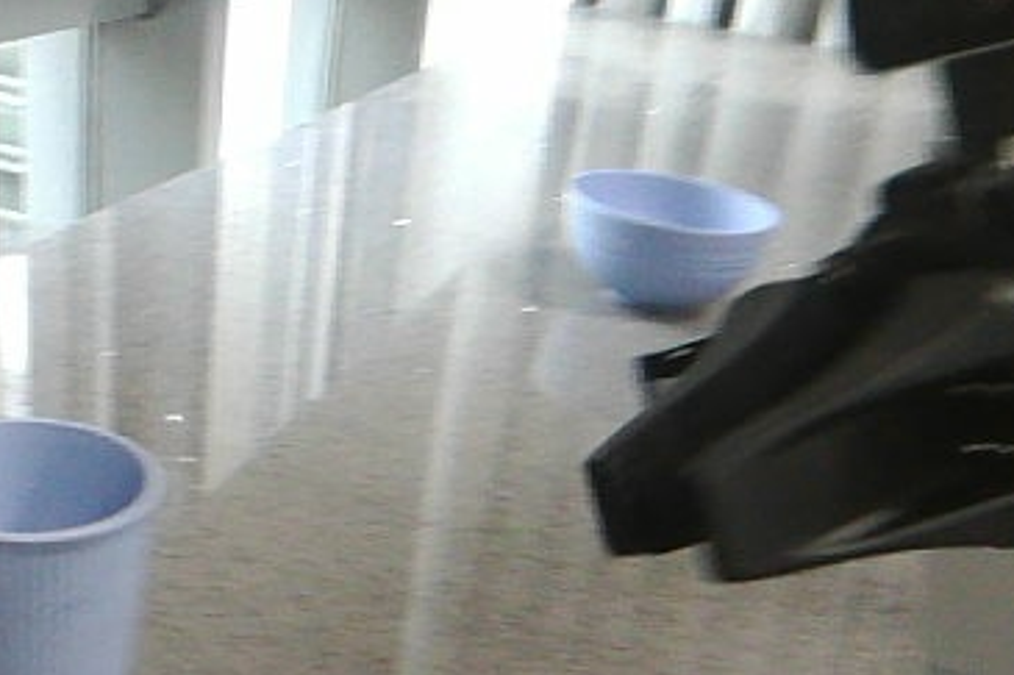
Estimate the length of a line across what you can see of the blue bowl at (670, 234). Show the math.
True span: about 13.5 cm
Edges: (568, 231), (761, 259)
Apparent span = sqrt((761 - 568)^2 + (259 - 231)^2) = 195 px
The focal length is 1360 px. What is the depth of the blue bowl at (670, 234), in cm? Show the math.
Distance from the camera = focal length * true span / apparent span = 1360 * 13.5 / 195 = 94.2 cm
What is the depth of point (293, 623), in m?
0.582
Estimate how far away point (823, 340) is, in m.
0.306
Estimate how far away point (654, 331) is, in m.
0.964
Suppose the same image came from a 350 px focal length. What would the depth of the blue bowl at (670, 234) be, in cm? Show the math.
Distance from the camera = focal length * true span / apparent span = 350 * 13.5 / 195 = 24.2 cm
